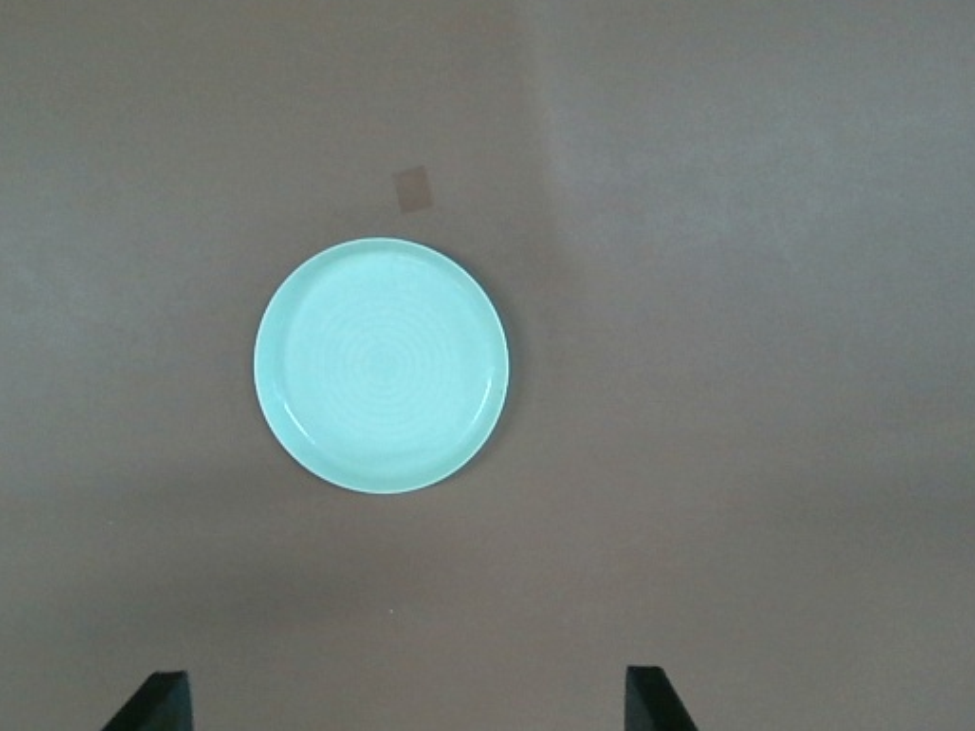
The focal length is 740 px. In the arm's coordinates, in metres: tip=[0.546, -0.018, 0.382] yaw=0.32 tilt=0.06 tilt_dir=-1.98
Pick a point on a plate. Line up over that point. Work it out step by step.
Plate: at (382, 363)
Spot straight below the gripper: (464, 420)
Gap right in the picture ≈ -0.060 m
Gap up in the picture ≈ 0.043 m
Picture right, in the arm's axes = (cos(yaw), sin(yaw)) = (cos(0.32), sin(0.32)) = (0.949, 0.315)
Picture up, in the arm's axes = (-sin(yaw), cos(yaw)) = (-0.315, 0.949)
Move = gap right * picture right + gap up * picture up = -0.060 * (0.949, 0.315) + 0.043 * (-0.315, 0.949) = (-0.070, 0.022) m
Goal = tip + move = (0.546, -0.018) + (-0.070, 0.022) = (0.476, 0.004) m
Length of the move = sqrt((-0.070)^2 + 0.022^2) = 0.073 m
Lined up before the move (within 0.02 m)? 0.073 >= 0.02, so no
